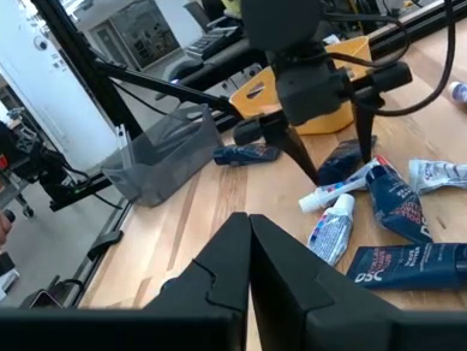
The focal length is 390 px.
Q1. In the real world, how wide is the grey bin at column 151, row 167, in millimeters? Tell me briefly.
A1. The grey bin at column 151, row 167 measures 199 millimeters across.

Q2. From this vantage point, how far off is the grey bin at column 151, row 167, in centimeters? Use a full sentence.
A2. From where the picture was taken, the grey bin at column 151, row 167 is about 62.9 centimeters away.

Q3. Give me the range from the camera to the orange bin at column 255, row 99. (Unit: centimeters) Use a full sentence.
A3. The orange bin at column 255, row 99 sits 67.3 centimeters from the camera.

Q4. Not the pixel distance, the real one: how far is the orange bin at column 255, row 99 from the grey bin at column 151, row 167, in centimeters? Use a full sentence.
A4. The real-world distance between the orange bin at column 255, row 99 and the grey bin at column 151, row 167 is approximately 21.2 centimeters.

